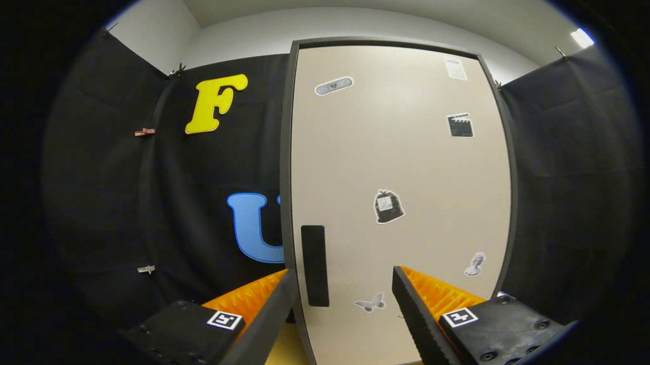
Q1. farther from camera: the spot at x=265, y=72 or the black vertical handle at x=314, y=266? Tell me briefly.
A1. The more distant is the spot at x=265, y=72.

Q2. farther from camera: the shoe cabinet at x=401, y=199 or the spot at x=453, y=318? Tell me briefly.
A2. The more distant is the shoe cabinet at x=401, y=199.

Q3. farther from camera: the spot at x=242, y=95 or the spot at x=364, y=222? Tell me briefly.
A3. The more distant is the spot at x=242, y=95.

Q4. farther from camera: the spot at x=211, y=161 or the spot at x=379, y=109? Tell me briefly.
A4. The more distant is the spot at x=211, y=161.

